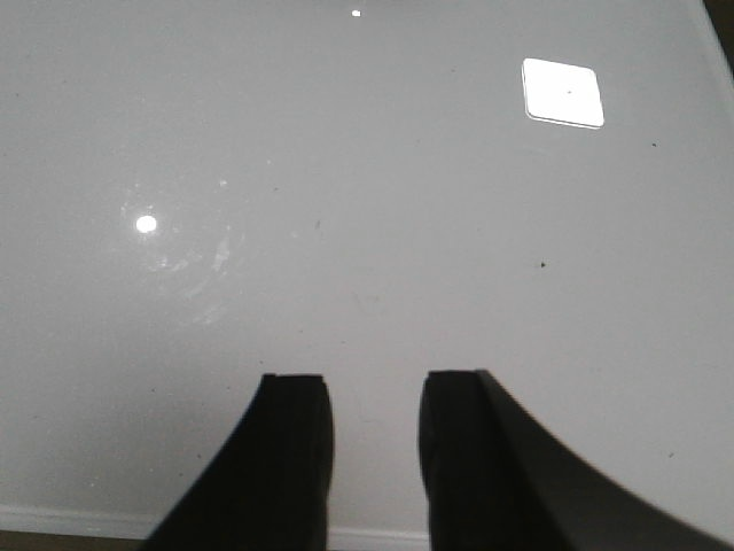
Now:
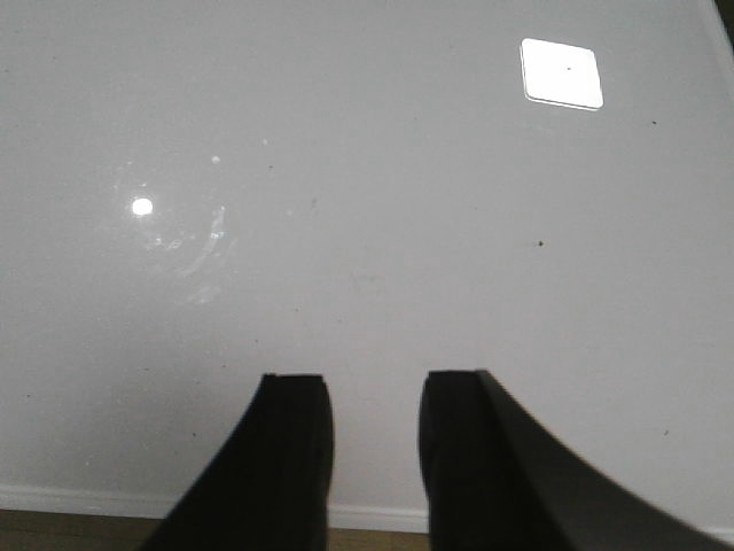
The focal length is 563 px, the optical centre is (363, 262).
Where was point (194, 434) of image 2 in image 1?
[198, 456]
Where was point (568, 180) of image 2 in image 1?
[569, 202]
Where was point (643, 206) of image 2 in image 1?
[645, 227]
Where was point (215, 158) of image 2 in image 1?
[221, 181]
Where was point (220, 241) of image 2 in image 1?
[226, 262]
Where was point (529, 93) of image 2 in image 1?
[530, 111]
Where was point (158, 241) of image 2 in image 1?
[165, 263]
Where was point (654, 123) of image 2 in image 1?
[654, 145]
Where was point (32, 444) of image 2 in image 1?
[38, 466]
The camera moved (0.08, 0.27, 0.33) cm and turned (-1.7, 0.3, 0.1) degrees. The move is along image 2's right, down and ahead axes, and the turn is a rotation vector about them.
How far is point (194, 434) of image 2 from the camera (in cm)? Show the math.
Match in image 1: (198, 456)
Lens distortion: small
Without the rotation = (198, 456) rotated by (1.7, -0.3, -0.1) degrees = (197, 438)
Parallax in y = 438 - 434 = 4 px, too small to triangulate
Estimated depth ~ 28.2 cm
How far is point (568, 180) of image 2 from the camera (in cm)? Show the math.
Match in image 1: (569, 202)
Lens distortion: small
Without the rotation = (569, 202) rotated by (1.7, -0.3, -0.1) degrees = (566, 185)
Parallax in y = 185 - 180 = 5 px, too small to triangulate
Estimated depth ~ 40.0 cm
